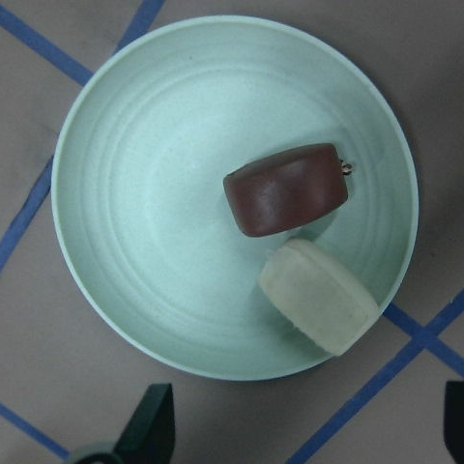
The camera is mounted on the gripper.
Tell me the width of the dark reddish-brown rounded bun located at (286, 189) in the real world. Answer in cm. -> approx. 3.9 centimetres
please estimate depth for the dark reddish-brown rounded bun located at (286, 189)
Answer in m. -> approx. 0.216 metres
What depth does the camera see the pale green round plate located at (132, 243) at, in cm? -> approx. 26.8 centimetres
